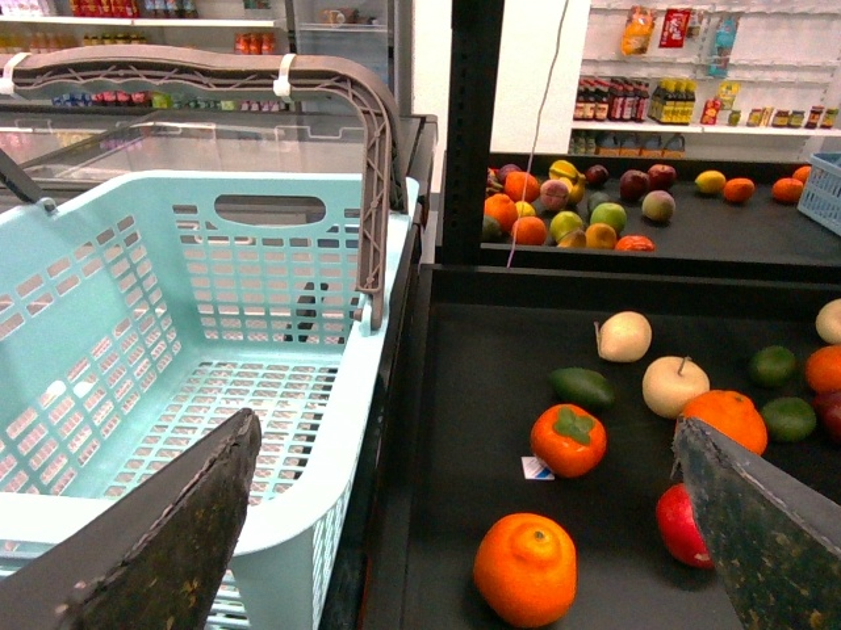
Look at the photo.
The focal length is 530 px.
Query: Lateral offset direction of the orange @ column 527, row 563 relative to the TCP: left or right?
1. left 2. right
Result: 2
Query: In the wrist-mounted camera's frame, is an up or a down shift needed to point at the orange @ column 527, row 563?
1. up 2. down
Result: 2
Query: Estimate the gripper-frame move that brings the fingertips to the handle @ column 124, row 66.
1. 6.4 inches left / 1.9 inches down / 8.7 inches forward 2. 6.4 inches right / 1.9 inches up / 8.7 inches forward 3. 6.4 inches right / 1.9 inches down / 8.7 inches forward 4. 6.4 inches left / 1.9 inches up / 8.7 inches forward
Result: 4
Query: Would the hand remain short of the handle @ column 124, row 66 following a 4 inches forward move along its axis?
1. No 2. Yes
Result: 2
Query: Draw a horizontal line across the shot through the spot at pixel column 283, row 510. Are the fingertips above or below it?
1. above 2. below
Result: 1
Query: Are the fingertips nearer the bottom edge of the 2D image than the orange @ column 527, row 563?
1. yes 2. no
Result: 2
